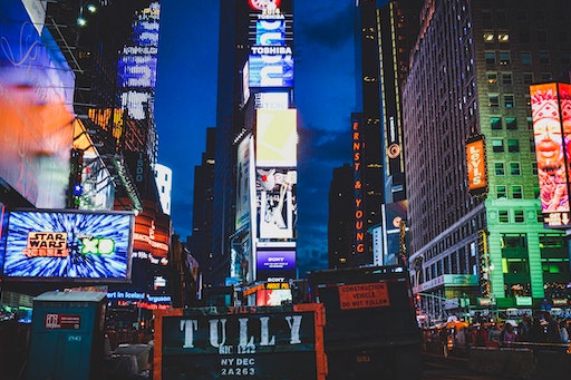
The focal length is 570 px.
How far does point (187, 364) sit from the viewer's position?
7.20m

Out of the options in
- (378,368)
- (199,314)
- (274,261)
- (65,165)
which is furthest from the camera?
(274,261)

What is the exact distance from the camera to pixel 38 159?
2864 cm

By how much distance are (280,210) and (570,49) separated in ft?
152

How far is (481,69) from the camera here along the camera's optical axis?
7654 cm

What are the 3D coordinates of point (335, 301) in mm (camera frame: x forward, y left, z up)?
(12549, -1108, -2485)

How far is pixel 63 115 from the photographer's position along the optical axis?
3258 cm

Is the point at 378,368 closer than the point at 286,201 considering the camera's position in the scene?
Yes

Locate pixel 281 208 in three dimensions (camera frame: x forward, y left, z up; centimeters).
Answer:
(7720, 50, -259)

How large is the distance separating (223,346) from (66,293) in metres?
6.96

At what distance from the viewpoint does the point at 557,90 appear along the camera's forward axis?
155 ft

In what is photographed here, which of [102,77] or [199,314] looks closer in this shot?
[199,314]

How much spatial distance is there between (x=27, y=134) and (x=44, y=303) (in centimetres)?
1630

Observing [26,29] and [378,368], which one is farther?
[26,29]

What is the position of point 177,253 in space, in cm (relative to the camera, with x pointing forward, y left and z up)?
(1608, 302, -179)

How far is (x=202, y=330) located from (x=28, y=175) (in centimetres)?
2298

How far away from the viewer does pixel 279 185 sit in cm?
7758

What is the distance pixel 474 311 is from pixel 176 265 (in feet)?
218

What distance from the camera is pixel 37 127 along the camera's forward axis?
27.8 metres

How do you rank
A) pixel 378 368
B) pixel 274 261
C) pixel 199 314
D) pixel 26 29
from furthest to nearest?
pixel 274 261
pixel 26 29
pixel 378 368
pixel 199 314

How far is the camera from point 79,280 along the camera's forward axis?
30.0 meters

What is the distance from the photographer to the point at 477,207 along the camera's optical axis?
74297mm

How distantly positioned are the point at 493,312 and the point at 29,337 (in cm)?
6525
